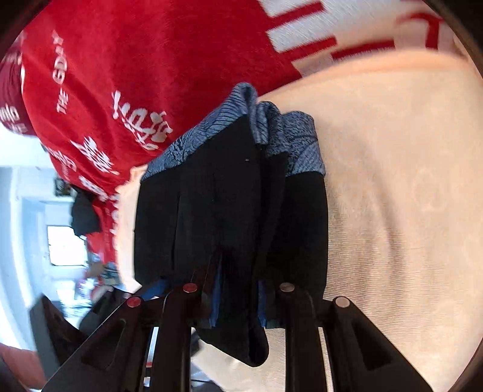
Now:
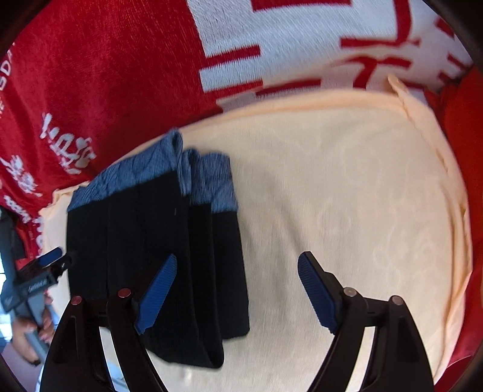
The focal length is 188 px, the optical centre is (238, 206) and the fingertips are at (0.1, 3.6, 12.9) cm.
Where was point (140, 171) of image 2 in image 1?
[210, 125]
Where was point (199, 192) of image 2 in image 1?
[276, 145]
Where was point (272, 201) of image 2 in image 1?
[362, 168]
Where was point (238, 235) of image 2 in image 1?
[325, 203]
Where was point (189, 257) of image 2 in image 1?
[260, 216]
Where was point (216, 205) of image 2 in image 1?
[301, 166]
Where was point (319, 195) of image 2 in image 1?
[414, 162]
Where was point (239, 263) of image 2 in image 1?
[323, 235]
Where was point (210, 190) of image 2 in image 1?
[293, 149]
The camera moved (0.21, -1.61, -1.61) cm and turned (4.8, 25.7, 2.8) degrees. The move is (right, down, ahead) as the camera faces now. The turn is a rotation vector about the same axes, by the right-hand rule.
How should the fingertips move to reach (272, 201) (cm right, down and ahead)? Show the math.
Same point in image 1: (362, 168)
Lens distortion: too large to triangulate
Depth ≈ 16.1 cm
Right of the camera = (x - centre x) · depth / focal length = (272 - 238) · 16.1 / 188 = 2.9 cm
Down from the camera = (y - centre y) · depth / focal length = (201 - 206) · 16.1 / 188 = -0.4 cm
From the fingertips = (right, down, depth) - fingertips = (2.9, -0.4, 16.1) - (0.1, 3.6, 12.9) = (2.8, -4.0, 3.2) cm
Between the fingers? no
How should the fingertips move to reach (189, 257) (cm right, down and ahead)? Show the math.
Same point in image 1: (260, 216)
Lens distortion: too large to triangulate
Depth ≈ 11.9 cm
Right of the camera ≈ -3.3 cm
Down from the camera ≈ 3.3 cm
From the fingertips = (right, down, depth) - fingertips = (-3.3, 3.3, 11.9) - (0.1, 3.6, 12.9) = (-3.4, -0.3, -1.0) cm
Between the fingers? maybe
